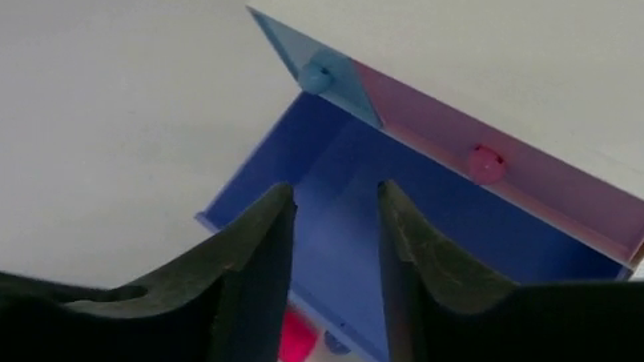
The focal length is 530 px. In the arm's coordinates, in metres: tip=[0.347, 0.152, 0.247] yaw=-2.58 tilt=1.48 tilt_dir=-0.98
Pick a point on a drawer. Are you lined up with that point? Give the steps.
Drawer: pixel (365, 201)
Spot straight below the gripper: (446, 350)
Error right in the picture ~ -0.048 m
Error up in the picture ~ 0.106 m
Picture right, in the arm's axes = (cos(yaw), sin(yaw)) = (cos(-2.58), sin(-2.58)) = (-0.846, -0.533)
Picture up, in the arm's axes = (-sin(yaw), cos(yaw)) = (0.533, -0.846)
Move = error right * picture right + error up * picture up = -0.048 * (-0.846, -0.533) + 0.106 * (0.533, -0.846) = (0.097, -0.064) m
New position = tip + move = (0.347, 0.152) + (0.097, -0.064) = (0.444, 0.088) m
Distance to move = sqrt(0.097**2 + (-0.064)**2) = 0.116 m
Lined up (within 0.02 m)? 0.116 >= 0.02, so no
